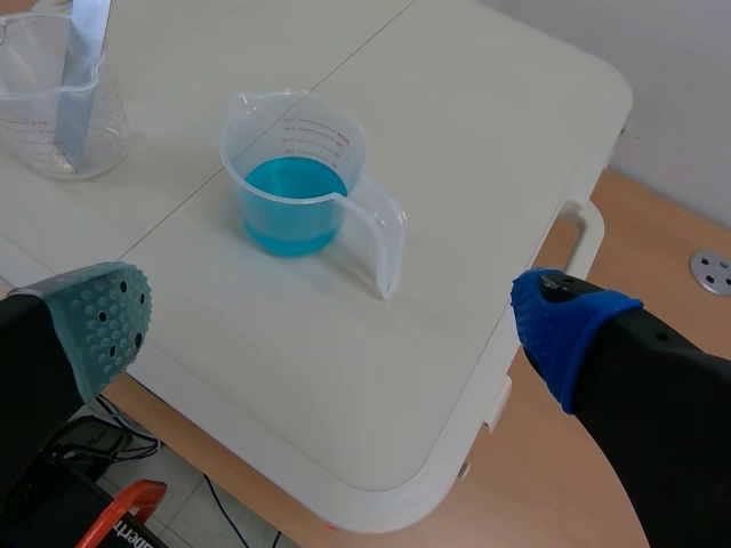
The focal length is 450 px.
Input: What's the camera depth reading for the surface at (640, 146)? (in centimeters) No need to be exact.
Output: 68 centimetres
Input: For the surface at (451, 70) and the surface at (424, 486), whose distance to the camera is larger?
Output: the surface at (451, 70)
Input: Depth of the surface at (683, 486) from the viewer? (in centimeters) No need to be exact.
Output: 7 centimetres
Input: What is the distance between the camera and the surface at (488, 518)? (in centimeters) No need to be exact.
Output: 44 centimetres
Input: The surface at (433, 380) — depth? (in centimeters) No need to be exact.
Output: 29 centimetres
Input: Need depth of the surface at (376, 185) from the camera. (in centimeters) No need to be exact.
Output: 27 centimetres
